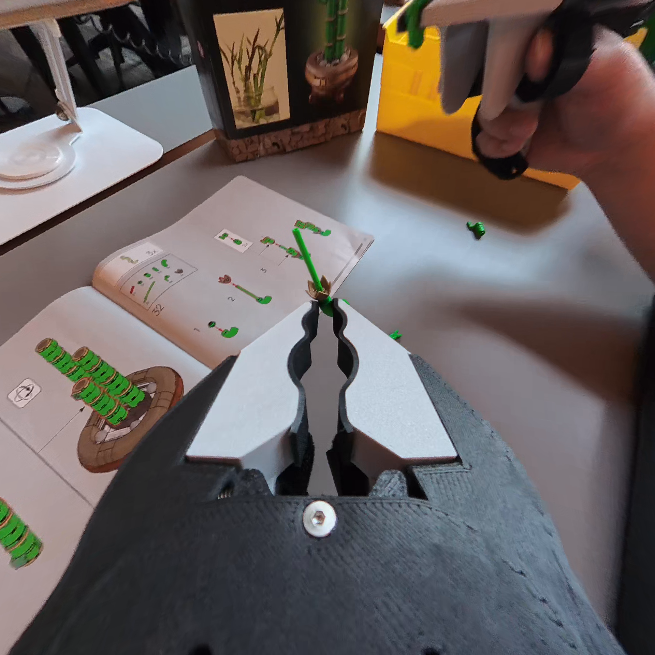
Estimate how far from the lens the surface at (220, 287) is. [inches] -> 9.3 inches.
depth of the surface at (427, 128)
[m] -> 0.354 meters.
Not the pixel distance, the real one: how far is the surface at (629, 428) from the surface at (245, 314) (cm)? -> 30.6 centimeters.
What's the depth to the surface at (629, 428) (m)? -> 0.205 meters.
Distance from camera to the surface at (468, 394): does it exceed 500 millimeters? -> No.
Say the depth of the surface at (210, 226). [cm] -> 27.6 centimeters.
